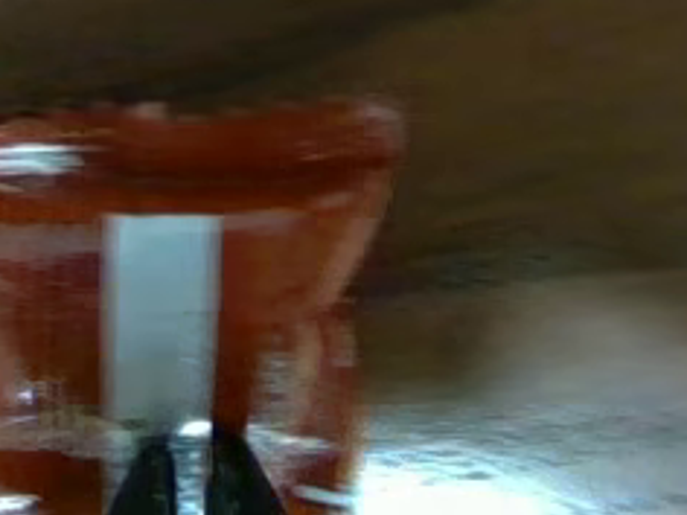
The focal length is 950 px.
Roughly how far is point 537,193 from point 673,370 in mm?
22

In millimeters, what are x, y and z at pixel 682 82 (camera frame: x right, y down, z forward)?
(30, -16, 92)

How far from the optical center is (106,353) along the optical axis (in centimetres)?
9.5

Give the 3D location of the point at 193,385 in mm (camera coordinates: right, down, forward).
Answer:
(-15, 13, 96)

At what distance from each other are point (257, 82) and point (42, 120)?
2.2 centimetres

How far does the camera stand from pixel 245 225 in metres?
0.091

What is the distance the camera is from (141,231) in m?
0.091

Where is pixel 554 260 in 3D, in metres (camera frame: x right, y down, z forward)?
(0.020, 0.000, 0.099)

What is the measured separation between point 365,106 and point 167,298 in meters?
0.027

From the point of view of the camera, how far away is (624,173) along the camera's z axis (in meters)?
0.095

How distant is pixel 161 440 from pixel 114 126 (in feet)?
0.107

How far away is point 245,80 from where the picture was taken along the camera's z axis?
95 mm

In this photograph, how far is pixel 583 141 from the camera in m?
0.094

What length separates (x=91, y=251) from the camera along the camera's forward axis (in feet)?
0.302

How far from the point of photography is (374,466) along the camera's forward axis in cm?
10.8

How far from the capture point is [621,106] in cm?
9.3

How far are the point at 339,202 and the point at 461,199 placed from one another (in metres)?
0.013

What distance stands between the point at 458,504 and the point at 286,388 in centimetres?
2.5
